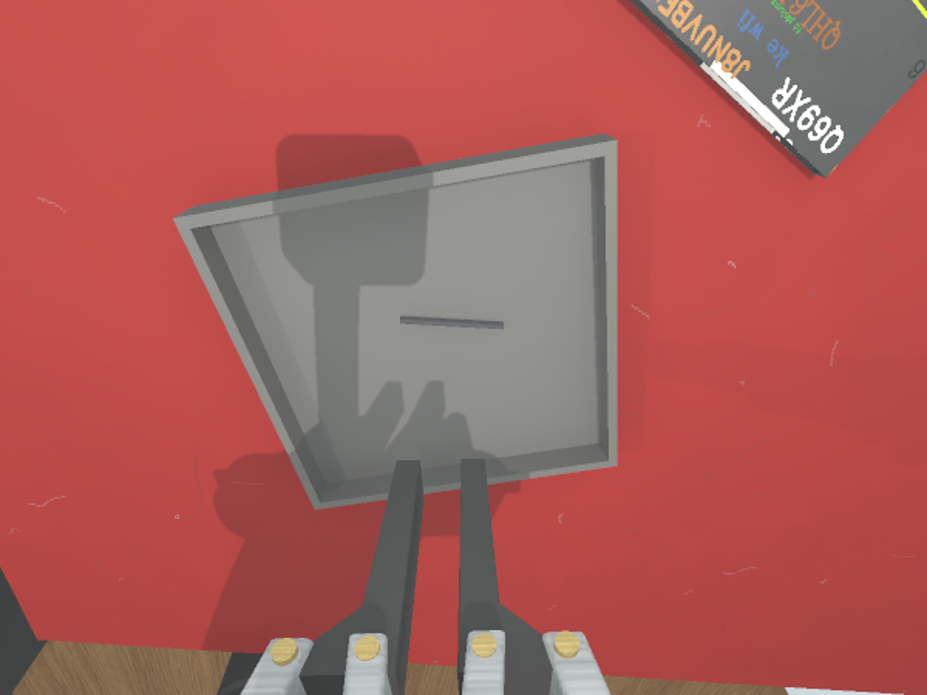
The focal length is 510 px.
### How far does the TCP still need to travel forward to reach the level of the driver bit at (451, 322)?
Approx. 9.0 cm.

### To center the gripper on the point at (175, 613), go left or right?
Left.

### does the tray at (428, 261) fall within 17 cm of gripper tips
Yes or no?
Yes.

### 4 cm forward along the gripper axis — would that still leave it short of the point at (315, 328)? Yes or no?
Yes.

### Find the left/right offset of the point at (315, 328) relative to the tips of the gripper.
Left by 5.7 cm.

